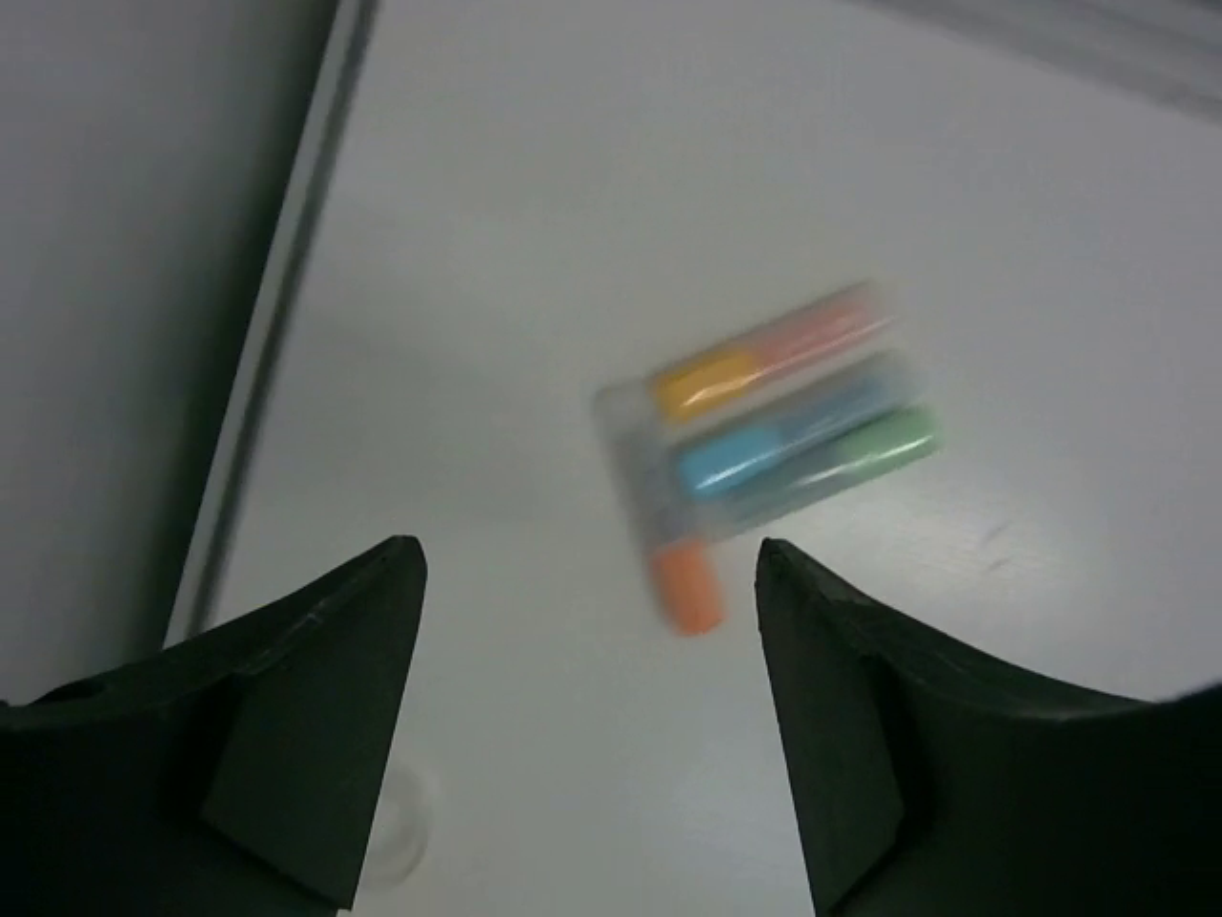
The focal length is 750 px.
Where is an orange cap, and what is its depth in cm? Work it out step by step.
Pixel: (690, 591)
Edges: (673, 545), (703, 631)
Span in pixels = √((703 − 673)² + (631 − 545)²) = 91 px
Physical span ≈ 4.3 cm
Distance from the camera = focal length × physical span / span in pixels = 750 × 4.3 / 91 = 35.4 cm
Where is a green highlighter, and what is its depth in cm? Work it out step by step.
Pixel: (902, 438)
Edges: (712, 521), (934, 423)
Span in pixels = √((934 − 712)² + (521 − 423)²) = 243 px
Physical span ≈ 11.9 cm
Distance from the camera = focal length × physical span / span in pixels = 750 × 11.9 / 243 = 36.7 cm
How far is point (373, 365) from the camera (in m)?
0.349
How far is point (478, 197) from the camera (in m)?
0.345
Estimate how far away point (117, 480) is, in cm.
39.6
